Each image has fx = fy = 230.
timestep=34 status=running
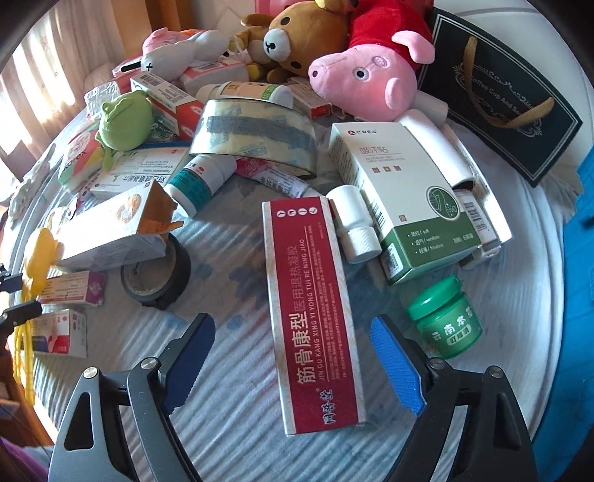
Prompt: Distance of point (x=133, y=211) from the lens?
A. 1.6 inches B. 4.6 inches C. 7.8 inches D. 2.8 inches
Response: B

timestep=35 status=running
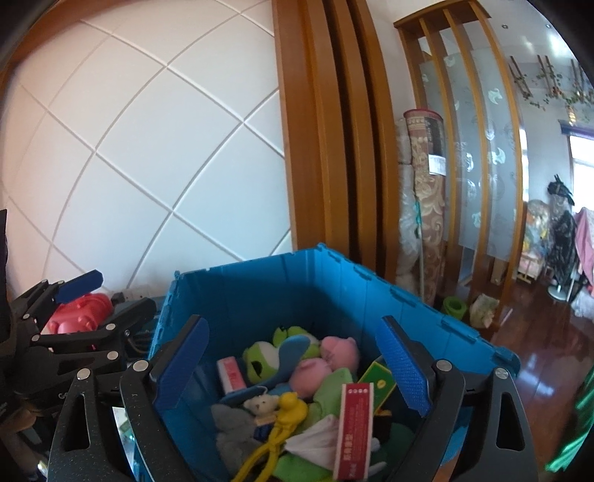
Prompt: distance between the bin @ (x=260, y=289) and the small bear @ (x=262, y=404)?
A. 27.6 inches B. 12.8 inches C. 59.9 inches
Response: B

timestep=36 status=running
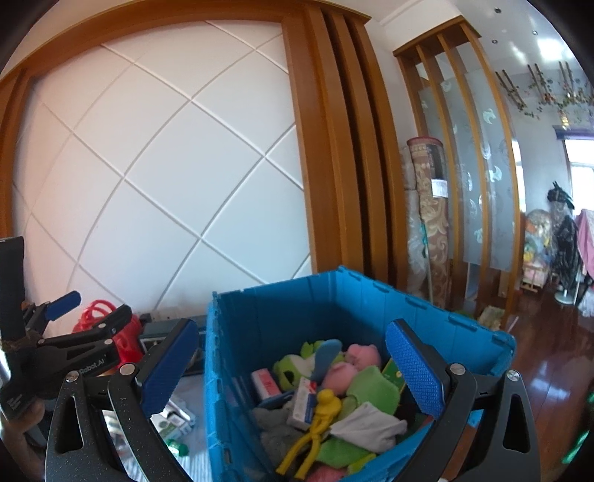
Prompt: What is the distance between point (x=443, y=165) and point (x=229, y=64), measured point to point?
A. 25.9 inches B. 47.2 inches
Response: B

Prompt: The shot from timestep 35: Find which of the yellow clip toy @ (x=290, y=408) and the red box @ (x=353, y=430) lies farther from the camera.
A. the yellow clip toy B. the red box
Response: A

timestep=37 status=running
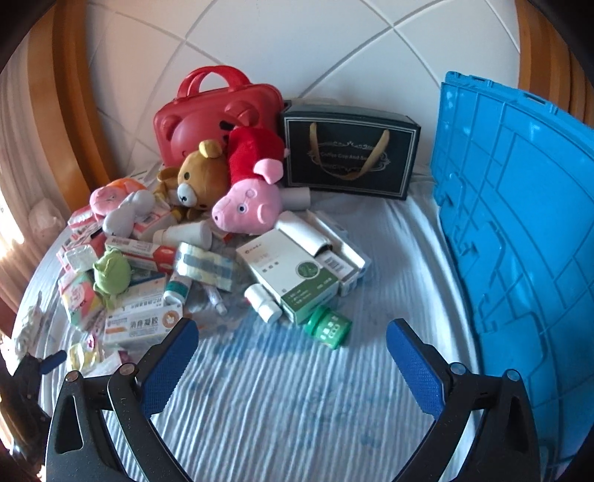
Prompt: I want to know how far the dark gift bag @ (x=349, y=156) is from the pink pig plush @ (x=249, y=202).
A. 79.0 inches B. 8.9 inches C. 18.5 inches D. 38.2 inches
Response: B

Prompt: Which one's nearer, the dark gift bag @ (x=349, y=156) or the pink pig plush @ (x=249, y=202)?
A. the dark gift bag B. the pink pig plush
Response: B

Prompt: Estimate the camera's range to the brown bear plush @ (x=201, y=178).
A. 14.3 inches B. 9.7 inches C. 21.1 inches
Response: A

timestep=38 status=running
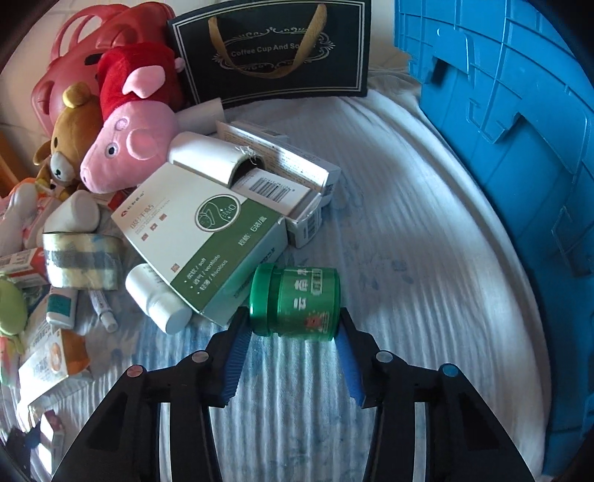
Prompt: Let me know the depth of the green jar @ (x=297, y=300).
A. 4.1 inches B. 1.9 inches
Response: A

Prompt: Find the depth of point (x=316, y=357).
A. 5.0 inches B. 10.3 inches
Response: A

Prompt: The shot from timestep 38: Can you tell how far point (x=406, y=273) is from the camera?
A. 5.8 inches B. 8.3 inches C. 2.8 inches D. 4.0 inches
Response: A

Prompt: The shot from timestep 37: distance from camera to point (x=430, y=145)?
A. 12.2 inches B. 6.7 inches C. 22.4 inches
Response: C

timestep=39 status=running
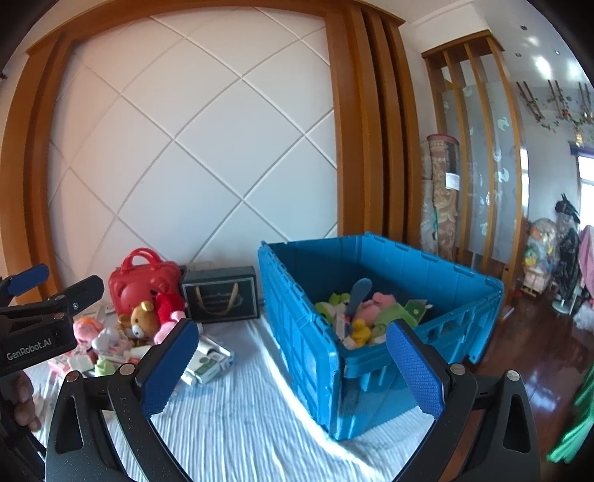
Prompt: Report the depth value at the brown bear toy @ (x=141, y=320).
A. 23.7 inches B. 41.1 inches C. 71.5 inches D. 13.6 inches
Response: A

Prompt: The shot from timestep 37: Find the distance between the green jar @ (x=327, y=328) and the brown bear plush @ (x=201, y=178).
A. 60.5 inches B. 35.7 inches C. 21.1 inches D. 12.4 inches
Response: D

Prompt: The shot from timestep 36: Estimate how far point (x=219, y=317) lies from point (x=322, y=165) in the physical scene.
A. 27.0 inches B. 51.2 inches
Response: A

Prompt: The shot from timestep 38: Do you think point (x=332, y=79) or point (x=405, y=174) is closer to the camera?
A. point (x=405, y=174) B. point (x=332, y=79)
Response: A

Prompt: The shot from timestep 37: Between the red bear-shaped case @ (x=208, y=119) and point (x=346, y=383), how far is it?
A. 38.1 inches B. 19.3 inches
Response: B

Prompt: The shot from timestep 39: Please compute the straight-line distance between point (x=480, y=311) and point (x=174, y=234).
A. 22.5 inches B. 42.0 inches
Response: B

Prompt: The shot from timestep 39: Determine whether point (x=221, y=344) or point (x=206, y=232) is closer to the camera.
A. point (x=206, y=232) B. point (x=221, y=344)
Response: B

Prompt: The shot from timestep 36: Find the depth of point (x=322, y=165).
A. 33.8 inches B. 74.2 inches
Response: A

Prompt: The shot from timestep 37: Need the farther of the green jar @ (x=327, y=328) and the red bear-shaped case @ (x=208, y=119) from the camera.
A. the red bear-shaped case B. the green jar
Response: A

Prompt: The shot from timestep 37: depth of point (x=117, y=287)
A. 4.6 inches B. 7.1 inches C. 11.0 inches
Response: C

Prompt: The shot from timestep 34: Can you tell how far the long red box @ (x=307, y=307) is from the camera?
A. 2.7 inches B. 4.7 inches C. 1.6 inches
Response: B

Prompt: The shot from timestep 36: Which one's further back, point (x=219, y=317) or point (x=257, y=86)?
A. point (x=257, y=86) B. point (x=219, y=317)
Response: A

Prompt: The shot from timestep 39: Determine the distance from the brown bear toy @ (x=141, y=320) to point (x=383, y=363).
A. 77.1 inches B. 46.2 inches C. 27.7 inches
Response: C

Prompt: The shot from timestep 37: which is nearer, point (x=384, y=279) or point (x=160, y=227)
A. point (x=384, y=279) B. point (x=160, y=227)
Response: A

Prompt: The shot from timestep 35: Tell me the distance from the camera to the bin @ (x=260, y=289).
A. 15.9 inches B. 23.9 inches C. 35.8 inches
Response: B

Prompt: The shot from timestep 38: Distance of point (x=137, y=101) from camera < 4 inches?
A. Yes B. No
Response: B

